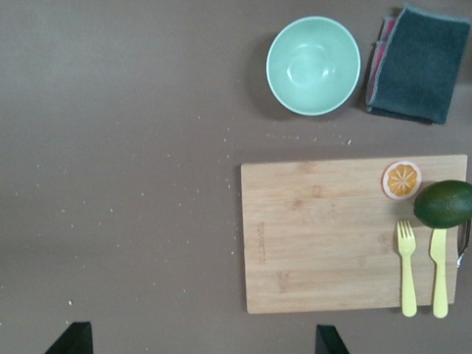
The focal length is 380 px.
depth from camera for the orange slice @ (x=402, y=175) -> 0.540 meters
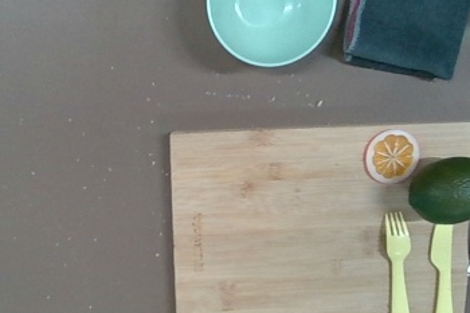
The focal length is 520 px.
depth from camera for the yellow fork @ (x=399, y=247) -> 0.553 meters
